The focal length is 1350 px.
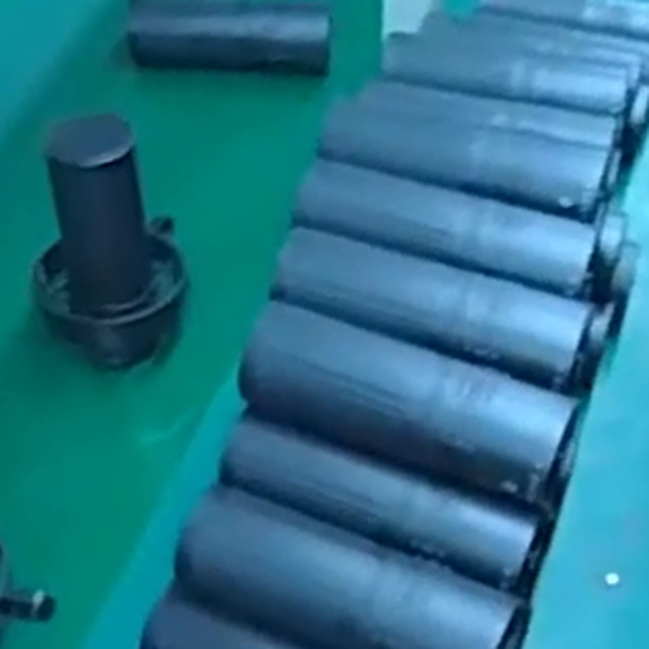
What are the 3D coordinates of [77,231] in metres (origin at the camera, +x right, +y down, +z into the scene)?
(-0.153, -0.057, 0.855)

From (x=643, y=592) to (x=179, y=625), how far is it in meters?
0.293

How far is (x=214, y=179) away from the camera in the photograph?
3.805 feet

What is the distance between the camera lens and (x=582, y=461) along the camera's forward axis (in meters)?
0.841

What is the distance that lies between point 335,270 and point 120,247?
20.8cm

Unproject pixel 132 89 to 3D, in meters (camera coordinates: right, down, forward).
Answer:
(-0.156, -0.191, 1.136)

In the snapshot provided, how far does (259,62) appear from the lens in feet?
3.720

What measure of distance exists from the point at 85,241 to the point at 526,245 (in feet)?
0.983

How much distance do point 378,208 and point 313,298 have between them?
0.221ft

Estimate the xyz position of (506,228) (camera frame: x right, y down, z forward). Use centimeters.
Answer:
(9.5, -5.0, 70.7)

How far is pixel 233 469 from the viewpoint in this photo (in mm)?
675

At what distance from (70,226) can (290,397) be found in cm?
25.7

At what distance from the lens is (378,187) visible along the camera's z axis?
0.740 m

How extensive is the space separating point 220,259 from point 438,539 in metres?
0.566

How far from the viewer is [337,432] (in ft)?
2.152

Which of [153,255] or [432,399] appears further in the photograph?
[153,255]

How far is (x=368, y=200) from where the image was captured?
2.403 feet

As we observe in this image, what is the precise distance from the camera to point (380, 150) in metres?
0.760

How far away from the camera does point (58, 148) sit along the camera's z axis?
2.710 feet
